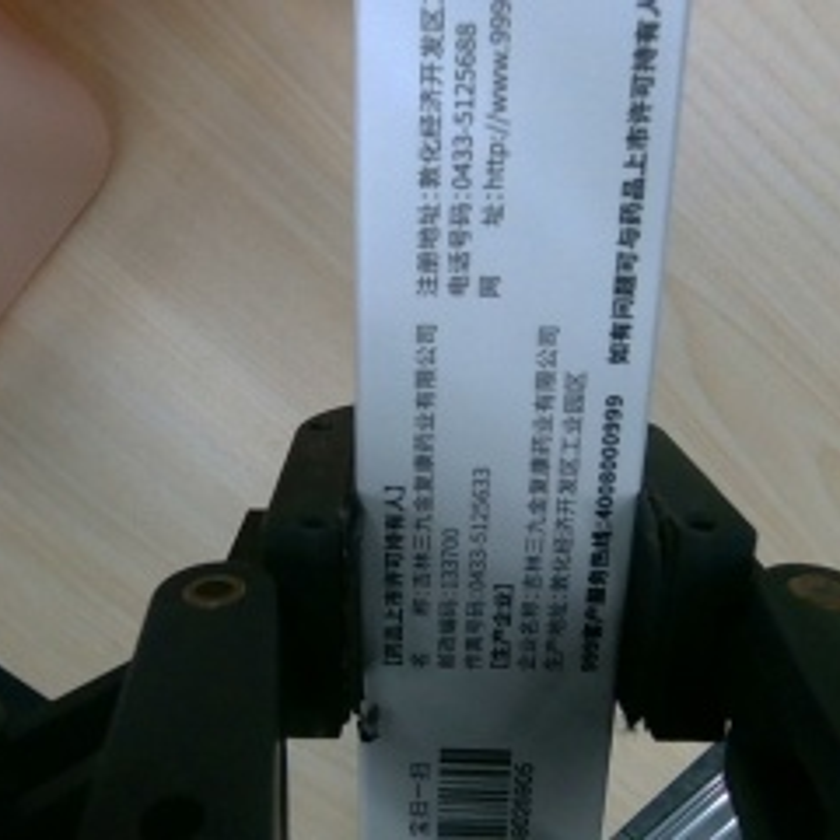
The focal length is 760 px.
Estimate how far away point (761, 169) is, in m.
0.241
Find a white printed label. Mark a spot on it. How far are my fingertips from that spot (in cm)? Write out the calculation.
Where the fingertips would meet: at (468, 463), depth ~ 11.2 cm
White printed label: at (516, 92), depth ~ 5.8 cm
Forward = object depth - fingertip depth = 5.8 - 11.2 = -5.4 cm
Right of the fingertips ~ -0.1 cm
Down from the fingertips ~ -3.1 cm
Straight-line distance = sqrt(forward**2 + right**2 + down**2) = sqrt((-5.4)**2 + (-0.1)**2 + (-3.1)**2) = 6.2 cm
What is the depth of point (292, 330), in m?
0.249
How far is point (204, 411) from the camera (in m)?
0.254
